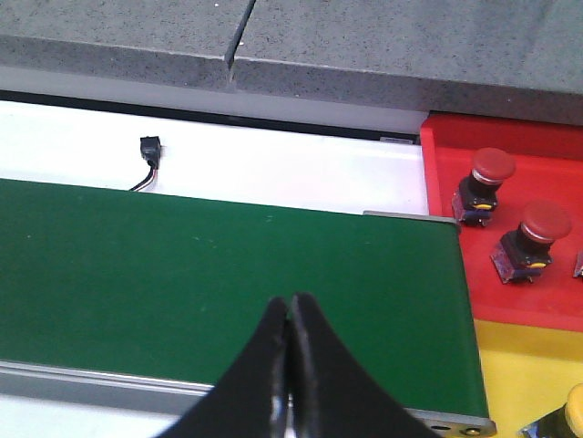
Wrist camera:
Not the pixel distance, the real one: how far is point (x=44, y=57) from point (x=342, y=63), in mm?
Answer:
323mm
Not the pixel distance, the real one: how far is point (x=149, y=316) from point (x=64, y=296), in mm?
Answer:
63mm
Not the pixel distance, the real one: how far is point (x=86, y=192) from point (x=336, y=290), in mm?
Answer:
218mm
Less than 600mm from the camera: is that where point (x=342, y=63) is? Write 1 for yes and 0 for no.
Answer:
1
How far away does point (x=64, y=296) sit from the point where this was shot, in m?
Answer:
0.312m
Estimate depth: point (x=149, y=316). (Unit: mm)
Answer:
305mm
